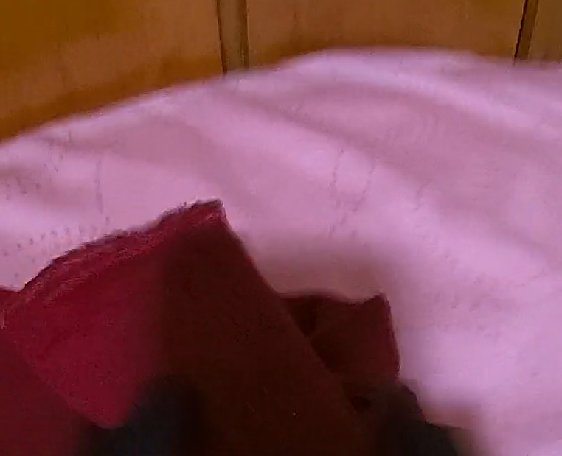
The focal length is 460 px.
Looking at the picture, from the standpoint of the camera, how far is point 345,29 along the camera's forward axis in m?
0.404

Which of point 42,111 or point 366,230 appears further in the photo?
point 42,111

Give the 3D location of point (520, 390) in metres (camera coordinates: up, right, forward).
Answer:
(-0.061, 0.094, 0.151)

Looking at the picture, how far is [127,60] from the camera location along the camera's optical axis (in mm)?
345

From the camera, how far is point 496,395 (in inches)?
5.95

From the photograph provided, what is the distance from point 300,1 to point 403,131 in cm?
17.2

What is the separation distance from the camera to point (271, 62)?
399 mm

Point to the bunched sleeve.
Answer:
(221,314)

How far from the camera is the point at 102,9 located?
310mm

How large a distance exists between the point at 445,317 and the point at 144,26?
1.023 feet

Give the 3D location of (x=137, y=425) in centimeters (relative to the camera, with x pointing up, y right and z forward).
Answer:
(-4.0, -2.9, 8.3)

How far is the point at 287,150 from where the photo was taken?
26.9 centimetres

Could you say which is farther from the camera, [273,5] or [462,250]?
[273,5]

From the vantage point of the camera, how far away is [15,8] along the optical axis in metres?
0.277

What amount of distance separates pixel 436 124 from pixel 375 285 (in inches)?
6.34

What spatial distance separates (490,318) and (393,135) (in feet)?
0.485

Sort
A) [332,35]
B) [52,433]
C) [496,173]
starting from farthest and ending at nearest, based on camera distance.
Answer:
[332,35]
[496,173]
[52,433]

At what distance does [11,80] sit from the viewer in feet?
1.014
